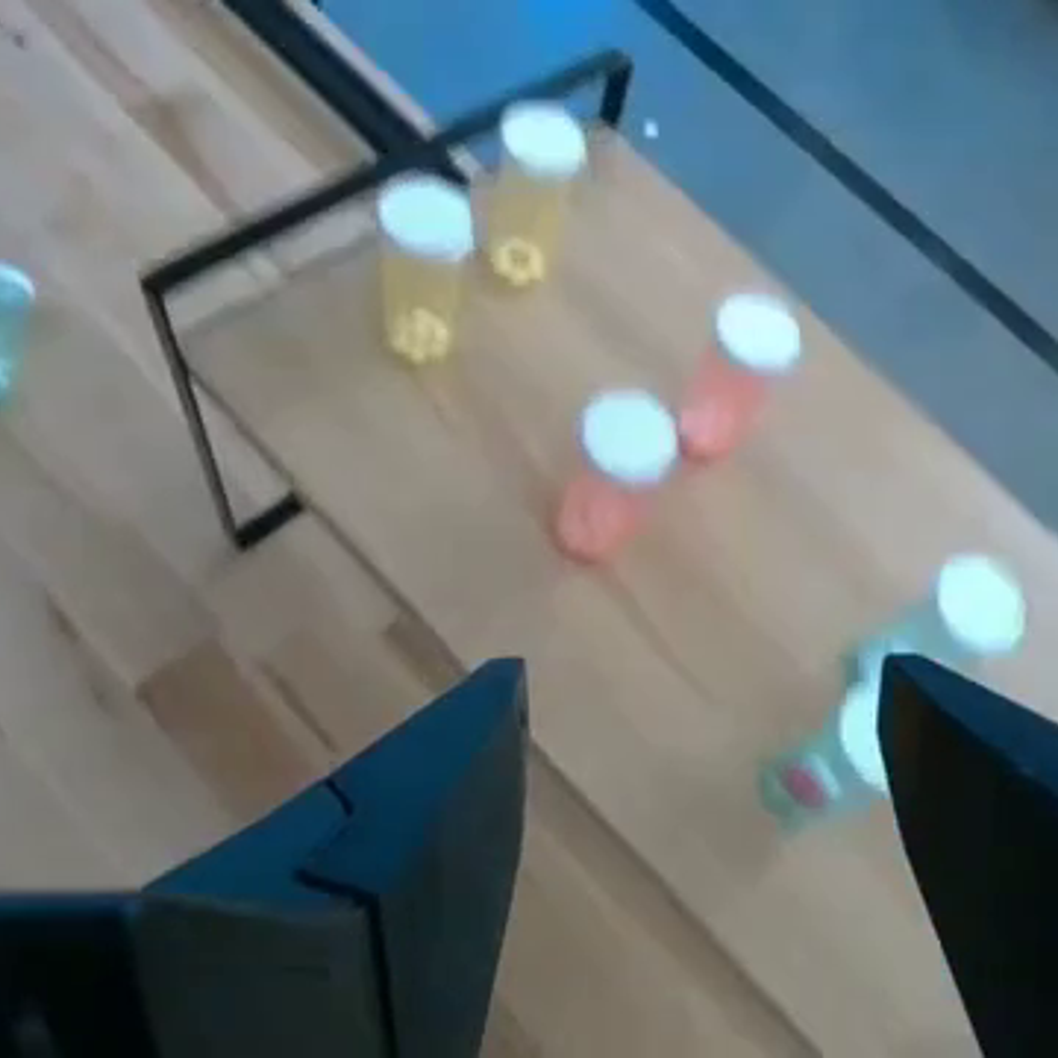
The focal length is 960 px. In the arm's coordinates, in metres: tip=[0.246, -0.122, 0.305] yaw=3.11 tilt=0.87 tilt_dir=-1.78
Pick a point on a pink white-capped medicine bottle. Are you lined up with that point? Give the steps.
Pink white-capped medicine bottle: pixel (627, 427)
Going straight down, the gripper lands at: (500, 937)
Gap right in the picture: about 0.011 m
Gap up in the picture: about 0.110 m
Picture right, in the arm's axes = (cos(yaw), sin(yaw)) = (cos(3.11), sin(3.11)) = (-1.000, 0.032)
Picture up, in the arm's axes = (-sin(yaw), cos(yaw)) = (-0.032, -1.000)
Move = gap right * picture right + gap up * picture up = 0.011 * (-1.000, 0.032) + 0.110 * (-0.032, -1.000) = (-0.015, -0.110) m
Goal = tip + move = (0.246, -0.122) + (-0.015, -0.110) = (0.231, -0.232) m
Distance to move = sqrt((-0.015)^2 + (-0.110)^2) = 0.111 m
Lined up (within 0.02 m)? 0.111 >= 0.02, so no
